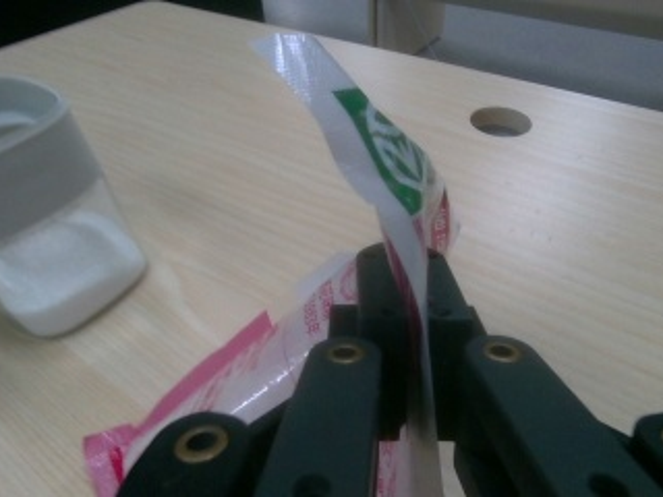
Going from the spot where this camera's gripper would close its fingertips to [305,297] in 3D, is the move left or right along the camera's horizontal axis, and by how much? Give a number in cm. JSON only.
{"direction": "left", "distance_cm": 2.8}

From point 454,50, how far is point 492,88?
181.3 centimetres

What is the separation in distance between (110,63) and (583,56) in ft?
6.778

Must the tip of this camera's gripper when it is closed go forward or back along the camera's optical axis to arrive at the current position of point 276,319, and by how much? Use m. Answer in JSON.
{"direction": "forward", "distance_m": 0.129}

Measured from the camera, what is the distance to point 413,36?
187.7 cm

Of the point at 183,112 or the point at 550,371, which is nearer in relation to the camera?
the point at 550,371

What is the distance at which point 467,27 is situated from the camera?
7.178ft

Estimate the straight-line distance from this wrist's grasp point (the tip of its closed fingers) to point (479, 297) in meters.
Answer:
0.146

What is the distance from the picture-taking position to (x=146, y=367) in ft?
0.739

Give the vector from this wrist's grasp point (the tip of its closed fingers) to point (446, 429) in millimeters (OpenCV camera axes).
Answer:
(5, 24, -37)

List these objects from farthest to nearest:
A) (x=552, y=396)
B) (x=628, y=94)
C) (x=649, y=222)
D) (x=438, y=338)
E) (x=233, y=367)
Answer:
(x=628, y=94)
(x=649, y=222)
(x=233, y=367)
(x=438, y=338)
(x=552, y=396)

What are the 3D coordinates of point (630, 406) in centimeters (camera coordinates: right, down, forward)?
(13.3, 7.1, 19.3)

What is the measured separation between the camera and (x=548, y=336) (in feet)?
0.725

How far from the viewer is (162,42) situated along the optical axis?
52.9cm

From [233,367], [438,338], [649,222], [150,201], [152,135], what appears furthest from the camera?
[152,135]

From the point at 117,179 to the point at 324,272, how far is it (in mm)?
188

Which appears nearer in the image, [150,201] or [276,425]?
[276,425]

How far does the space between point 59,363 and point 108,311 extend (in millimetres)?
34

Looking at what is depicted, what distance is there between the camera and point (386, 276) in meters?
0.094

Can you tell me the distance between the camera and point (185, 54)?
501 mm

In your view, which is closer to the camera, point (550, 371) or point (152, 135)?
point (550, 371)

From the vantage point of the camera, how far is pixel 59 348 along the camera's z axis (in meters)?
0.237

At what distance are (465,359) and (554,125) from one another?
35.4 centimetres

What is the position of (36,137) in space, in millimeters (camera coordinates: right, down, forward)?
(-118, -44, 185)

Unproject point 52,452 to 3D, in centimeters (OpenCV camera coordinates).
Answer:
(-12.0, 8.8, 19.9)

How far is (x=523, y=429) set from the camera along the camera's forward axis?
0.052 metres

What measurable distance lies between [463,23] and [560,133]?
2197 mm
